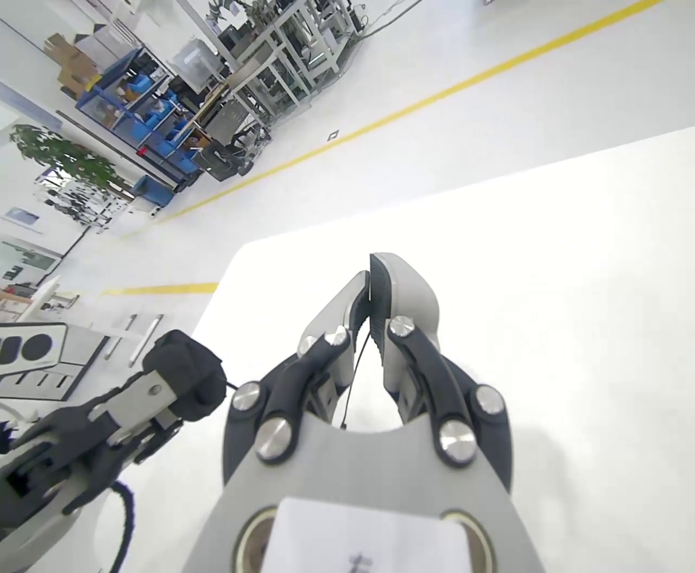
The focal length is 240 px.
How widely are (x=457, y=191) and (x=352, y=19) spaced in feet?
15.455

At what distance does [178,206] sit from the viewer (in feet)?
13.435

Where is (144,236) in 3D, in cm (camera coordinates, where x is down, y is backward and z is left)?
(-53.8, -420.1, 388.2)

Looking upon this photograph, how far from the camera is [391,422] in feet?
0.826

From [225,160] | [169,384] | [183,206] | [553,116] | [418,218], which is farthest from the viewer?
[183,206]

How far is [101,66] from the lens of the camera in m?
3.469

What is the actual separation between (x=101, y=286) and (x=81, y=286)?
31.63 inches

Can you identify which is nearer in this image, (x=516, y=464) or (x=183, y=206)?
(x=516, y=464)

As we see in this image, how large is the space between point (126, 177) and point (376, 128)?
517.6 centimetres

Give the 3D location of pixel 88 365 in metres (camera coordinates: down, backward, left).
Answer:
(1.016, -2.499, 2.893)

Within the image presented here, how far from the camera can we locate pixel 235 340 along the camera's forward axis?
17.96 inches

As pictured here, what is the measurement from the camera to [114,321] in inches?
108.63

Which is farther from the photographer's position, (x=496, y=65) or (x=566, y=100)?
(x=496, y=65)

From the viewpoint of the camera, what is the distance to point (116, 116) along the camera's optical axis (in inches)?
146.66

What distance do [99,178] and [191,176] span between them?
4.908ft

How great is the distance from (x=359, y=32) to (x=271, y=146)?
2198mm

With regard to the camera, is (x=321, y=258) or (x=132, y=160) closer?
(x=321, y=258)

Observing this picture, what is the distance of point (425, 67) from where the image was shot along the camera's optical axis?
2.078 metres

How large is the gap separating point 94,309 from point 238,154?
3.026 metres

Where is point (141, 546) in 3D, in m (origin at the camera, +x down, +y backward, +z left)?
(0.385, -0.328, 0.313)

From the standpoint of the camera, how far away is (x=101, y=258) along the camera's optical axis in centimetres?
455.8

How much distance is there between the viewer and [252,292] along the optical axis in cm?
51.1

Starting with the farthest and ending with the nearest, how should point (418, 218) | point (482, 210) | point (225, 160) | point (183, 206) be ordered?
point (183, 206), point (225, 160), point (418, 218), point (482, 210)
